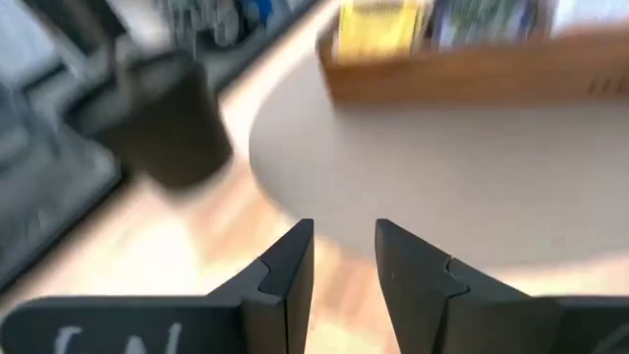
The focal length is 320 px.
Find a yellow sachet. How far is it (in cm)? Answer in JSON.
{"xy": [376, 24], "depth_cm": 26.5}
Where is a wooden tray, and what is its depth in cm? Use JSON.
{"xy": [544, 70], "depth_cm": 20.9}
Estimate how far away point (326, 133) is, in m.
0.287
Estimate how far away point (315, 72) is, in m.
0.377
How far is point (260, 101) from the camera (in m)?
0.370
